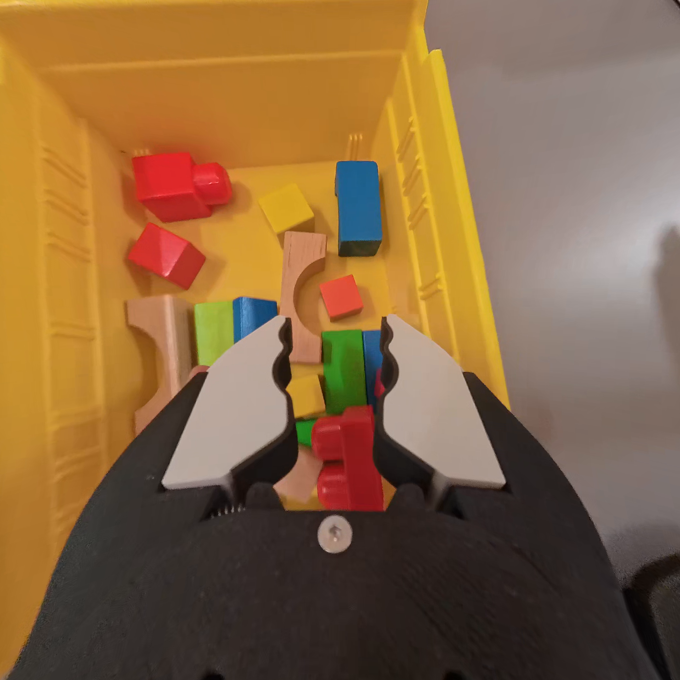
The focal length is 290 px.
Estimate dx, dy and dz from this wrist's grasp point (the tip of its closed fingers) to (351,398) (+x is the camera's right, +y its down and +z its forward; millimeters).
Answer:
(10, 51, 58)

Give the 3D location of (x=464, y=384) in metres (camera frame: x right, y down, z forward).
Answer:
(0.038, 0.014, 0.088)

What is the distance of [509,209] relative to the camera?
246mm

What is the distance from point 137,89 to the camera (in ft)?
0.542

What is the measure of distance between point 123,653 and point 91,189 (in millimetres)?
226

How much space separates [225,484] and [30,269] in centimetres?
15.5

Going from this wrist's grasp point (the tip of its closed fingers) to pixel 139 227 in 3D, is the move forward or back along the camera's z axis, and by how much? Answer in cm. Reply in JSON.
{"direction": "forward", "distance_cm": 6.7}

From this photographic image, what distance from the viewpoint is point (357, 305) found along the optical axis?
0.658 ft

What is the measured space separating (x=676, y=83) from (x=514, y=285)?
0.260 metres

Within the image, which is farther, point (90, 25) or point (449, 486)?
point (90, 25)

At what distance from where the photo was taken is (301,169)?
0.234 m

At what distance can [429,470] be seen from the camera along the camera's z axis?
0.211ft

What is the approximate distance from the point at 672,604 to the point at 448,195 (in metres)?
0.258

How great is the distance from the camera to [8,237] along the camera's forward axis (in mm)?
127

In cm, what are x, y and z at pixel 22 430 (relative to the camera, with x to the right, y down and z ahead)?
(-13.6, 3.9, 12.3)

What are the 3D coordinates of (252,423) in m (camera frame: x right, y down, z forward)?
(-0.023, 0.022, 0.075)

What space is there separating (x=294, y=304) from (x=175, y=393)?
96mm

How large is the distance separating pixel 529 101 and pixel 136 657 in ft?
1.284

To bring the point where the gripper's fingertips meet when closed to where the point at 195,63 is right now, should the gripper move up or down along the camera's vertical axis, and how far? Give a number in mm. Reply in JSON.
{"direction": "up", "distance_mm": 142}

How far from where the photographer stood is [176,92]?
16.9 cm

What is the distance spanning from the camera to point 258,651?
38 mm

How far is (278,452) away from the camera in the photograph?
70mm

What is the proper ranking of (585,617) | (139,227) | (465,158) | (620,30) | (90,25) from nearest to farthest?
(585,617) < (90,25) < (139,227) < (465,158) < (620,30)

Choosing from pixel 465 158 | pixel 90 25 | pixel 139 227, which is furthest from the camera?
pixel 465 158

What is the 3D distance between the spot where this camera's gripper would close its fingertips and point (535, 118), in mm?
282

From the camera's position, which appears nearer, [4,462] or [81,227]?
[4,462]

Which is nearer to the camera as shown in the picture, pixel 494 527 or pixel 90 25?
pixel 494 527
